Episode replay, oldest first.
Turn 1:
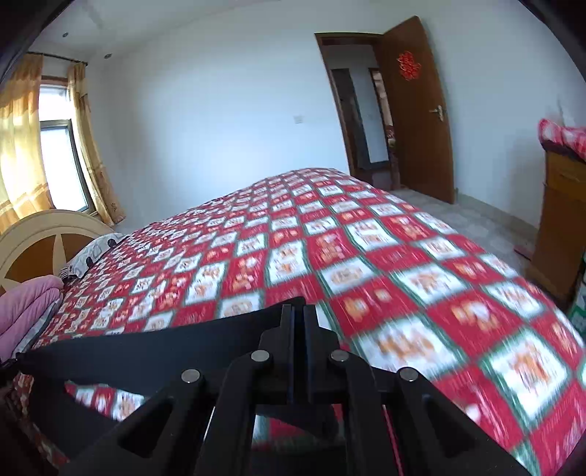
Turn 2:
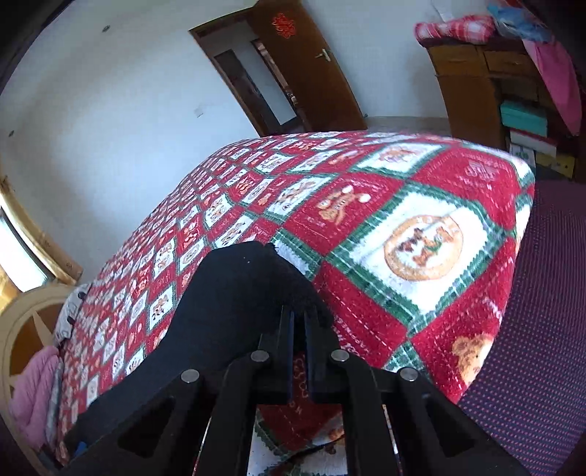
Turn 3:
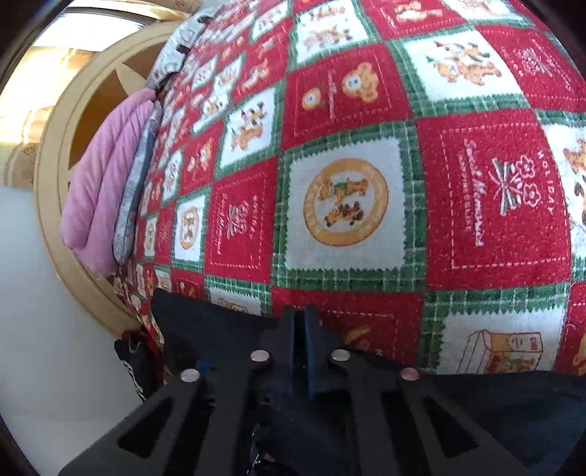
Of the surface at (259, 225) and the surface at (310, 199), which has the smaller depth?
The surface at (310, 199).

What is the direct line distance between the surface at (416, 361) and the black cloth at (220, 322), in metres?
Roughly 0.15 meters.

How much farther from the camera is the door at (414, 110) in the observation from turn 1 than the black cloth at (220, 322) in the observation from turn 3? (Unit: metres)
1.62 meters.

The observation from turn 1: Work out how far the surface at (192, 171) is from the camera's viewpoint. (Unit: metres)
Roughly 2.08 meters.

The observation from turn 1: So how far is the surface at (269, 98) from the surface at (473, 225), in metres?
Roughly 2.23 meters.

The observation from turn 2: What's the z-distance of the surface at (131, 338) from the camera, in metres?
Roughly 0.34 meters.

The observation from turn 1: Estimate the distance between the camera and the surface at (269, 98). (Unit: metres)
Roughly 1.88 meters.

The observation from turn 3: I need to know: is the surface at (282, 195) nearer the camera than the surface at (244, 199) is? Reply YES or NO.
YES.

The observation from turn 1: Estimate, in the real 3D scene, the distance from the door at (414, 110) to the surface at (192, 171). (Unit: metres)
Roughly 2.45 meters.

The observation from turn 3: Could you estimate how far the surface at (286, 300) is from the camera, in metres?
Roughly 0.14 meters.

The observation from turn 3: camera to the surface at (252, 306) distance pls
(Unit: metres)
Roughly 0.16 meters.

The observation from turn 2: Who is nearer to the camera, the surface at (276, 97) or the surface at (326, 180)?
The surface at (326, 180).

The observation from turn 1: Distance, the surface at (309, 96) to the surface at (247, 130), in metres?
Roughly 0.73 meters.

